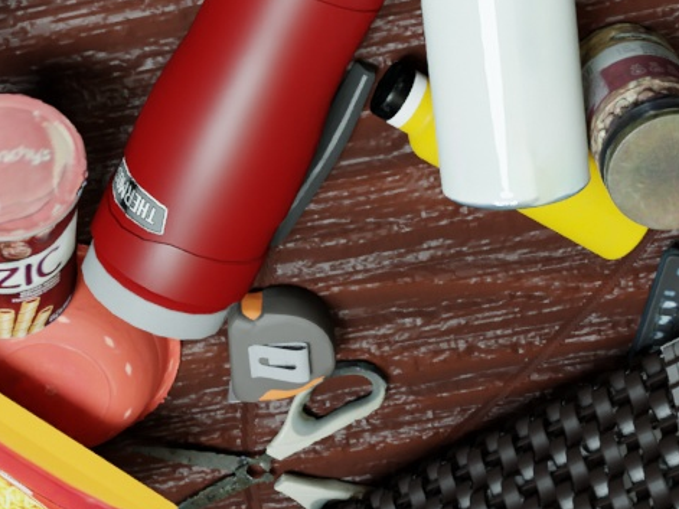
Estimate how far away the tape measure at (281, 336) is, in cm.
69.8
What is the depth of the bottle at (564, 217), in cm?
64.3
